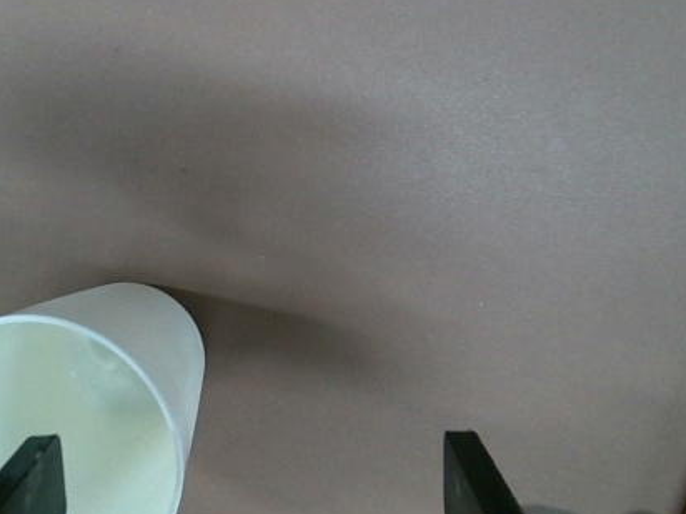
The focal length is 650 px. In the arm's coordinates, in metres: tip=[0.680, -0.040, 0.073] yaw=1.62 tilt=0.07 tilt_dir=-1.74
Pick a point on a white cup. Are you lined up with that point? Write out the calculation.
White cup: pixel (97, 366)
Spot straight below the gripper: (277, 348)
Gap right in the image ≈ -0.067 m
Gap up in the image ≈ -0.007 m
Image right, in the arm's axes = (cos(yaw), sin(yaw)) = (cos(1.62), sin(1.62)) = (-0.049, 0.999)
Image up, in the arm's axes = (-sin(yaw), cos(yaw)) = (-0.999, -0.049)
Move = gap right * image right + gap up * image up = -0.067 * (-0.049, 0.999) + (-0.007) * (-0.999, -0.049) = (0.010, -0.067) m
New position = tip + move = (0.680, -0.040) + (0.010, -0.067) = (0.690, -0.107) m
Distance to move = sqrt(0.010^2 + (-0.067)^2) = 0.068 m
Lined up (within 0.02 m)? 0.068 >= 0.02, so no
